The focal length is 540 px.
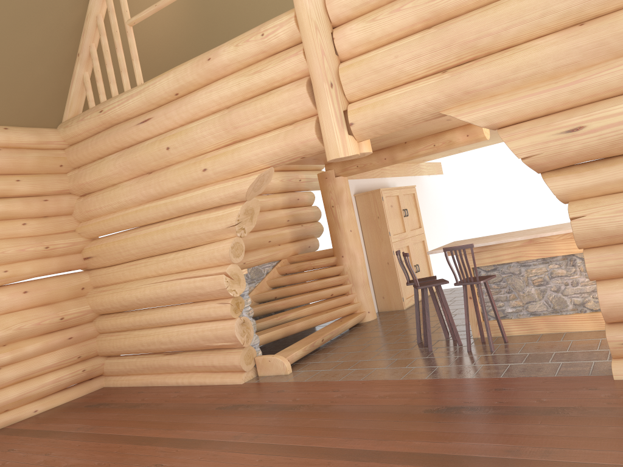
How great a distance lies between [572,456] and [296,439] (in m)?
2.33

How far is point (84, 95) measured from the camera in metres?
8.97

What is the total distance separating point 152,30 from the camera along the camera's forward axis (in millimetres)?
9534

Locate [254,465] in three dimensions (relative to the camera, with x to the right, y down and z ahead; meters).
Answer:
(-0.48, 1.96, 4.55)

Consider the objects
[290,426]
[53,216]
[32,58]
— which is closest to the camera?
[290,426]

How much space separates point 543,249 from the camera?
6676 millimetres

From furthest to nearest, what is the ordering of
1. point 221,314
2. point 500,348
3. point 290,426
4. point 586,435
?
point 221,314, point 500,348, point 290,426, point 586,435

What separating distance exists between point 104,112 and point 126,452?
5.15 m

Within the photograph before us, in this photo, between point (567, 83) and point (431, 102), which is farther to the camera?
point (431, 102)

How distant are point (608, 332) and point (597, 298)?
5.66 feet

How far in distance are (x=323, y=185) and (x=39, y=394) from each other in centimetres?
581

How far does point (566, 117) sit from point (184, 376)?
20.0 ft

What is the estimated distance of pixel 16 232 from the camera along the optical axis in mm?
8220

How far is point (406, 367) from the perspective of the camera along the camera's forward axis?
652cm

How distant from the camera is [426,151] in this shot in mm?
9097

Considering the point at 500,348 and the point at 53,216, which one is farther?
the point at 53,216

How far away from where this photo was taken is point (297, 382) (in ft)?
22.4

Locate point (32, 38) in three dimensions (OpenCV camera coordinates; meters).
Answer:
(-4.13, -2.89, 8.00)

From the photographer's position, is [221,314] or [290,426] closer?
[290,426]

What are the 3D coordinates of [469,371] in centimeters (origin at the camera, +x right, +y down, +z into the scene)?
(172, 151, 587)

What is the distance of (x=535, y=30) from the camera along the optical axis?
16.4 ft

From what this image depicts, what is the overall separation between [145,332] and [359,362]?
11.3ft

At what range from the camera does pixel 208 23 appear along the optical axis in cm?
1045
